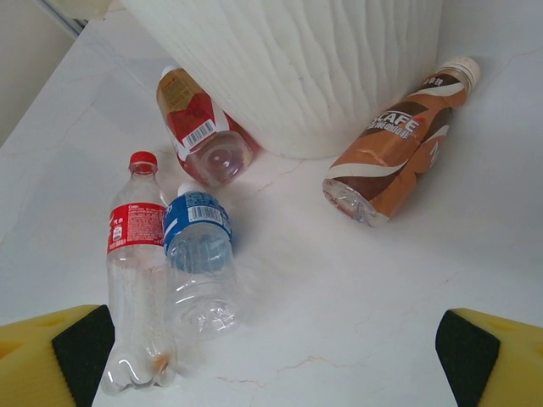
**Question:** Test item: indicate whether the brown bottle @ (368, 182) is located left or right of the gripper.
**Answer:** Right.

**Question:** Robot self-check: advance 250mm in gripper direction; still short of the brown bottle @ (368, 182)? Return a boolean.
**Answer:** False

